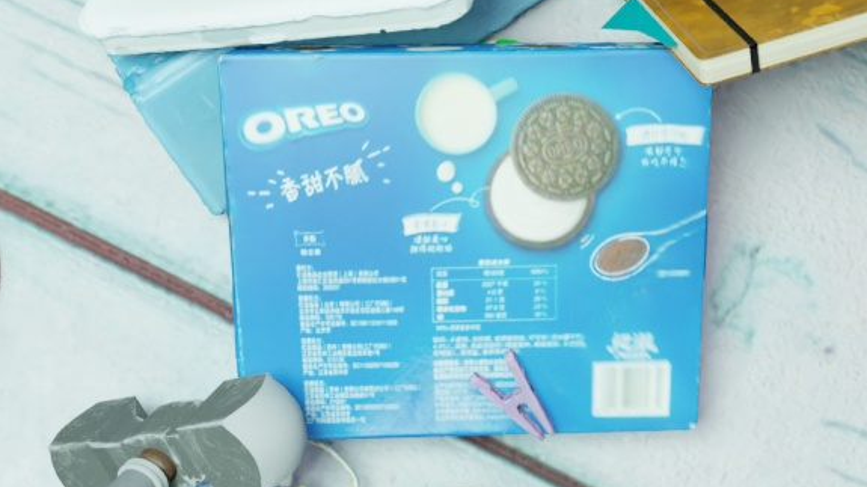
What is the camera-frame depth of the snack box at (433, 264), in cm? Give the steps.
Opposite edges: (230, 240), (707, 240)
Actual size across the view ≈ 24.2 cm
Size in the image = 707 − 230 = 477 px
Focal length ≈ 1380 px
Distance from the camera = focal length × actual size / size in the image = 1380 × 24.2 / 477 = 70.0 cm
